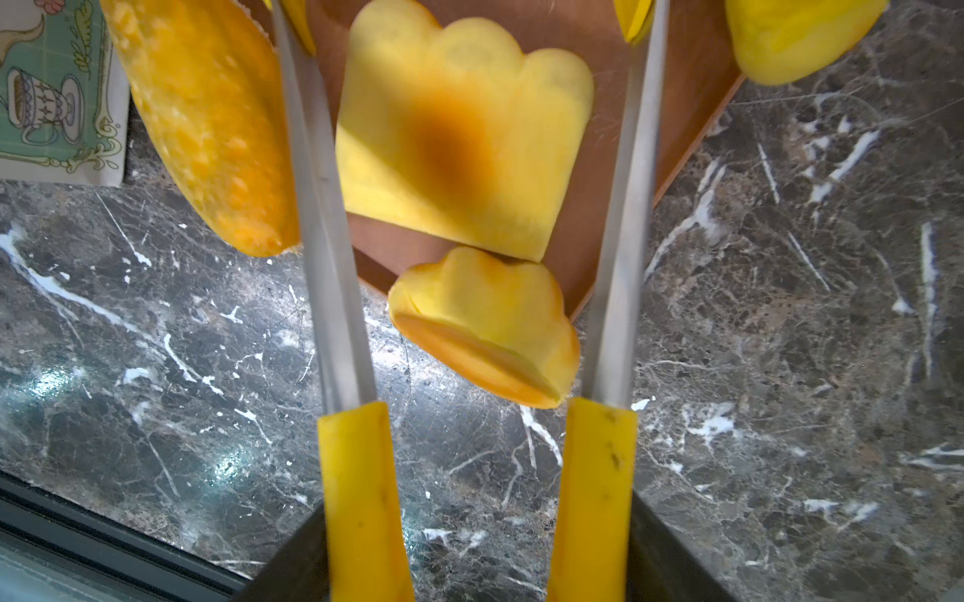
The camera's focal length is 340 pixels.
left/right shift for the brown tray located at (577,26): Right by 4.4 cm
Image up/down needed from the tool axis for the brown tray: Up
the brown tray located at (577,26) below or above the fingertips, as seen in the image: Above
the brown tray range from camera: 15.8 cm
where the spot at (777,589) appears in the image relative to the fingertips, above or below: Below
